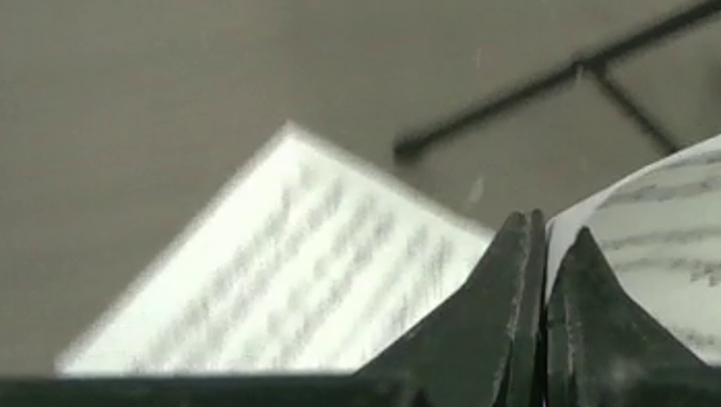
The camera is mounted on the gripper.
1. Estimate the distance that separates point (397, 139) and point (141, 228). In centimeters, please. Reply in plain English.
The vector from point (397, 139) to point (141, 228) has a length of 17.5 centimeters.
2. How far away from the viewer does point (705, 32) sit in centimeters? Reply in plain English.
The range from the camera to point (705, 32) is 70.3 centimeters.
3. Which is the more distant of point (453, 387) and point (397, 139)? Reply in plain English.
Of the pair point (453, 387) and point (397, 139), the one farther out is point (397, 139).
4. I'd like to know the distance between point (472, 195) and point (453, 387). In centimeters, please. Reply in plain English.
Measured point to point, point (472, 195) and point (453, 387) are 54.2 centimeters apart.
5. What's the depth of point (496, 114) in this frame in centimeters? Reply in plain English.
Seen from the camera, point (496, 114) lies at a depth of 65.0 centimeters.
6. At what distance from the camera does point (141, 228) appear in centimeters? Reply in plain English.
Point (141, 228) is at a depth of 60.2 centimeters.
7. What's the z-distance of point (472, 195) from the camera in centimeters? Reply in plain English.
The range from the camera to point (472, 195) is 61.7 centimeters.
8. I need the actual distance from point (496, 114) to point (89, 217), not the on-screen one. In centimeters, please. Reply in plain English.
The actual distance between point (496, 114) and point (89, 217) is close to 27.7 centimeters.
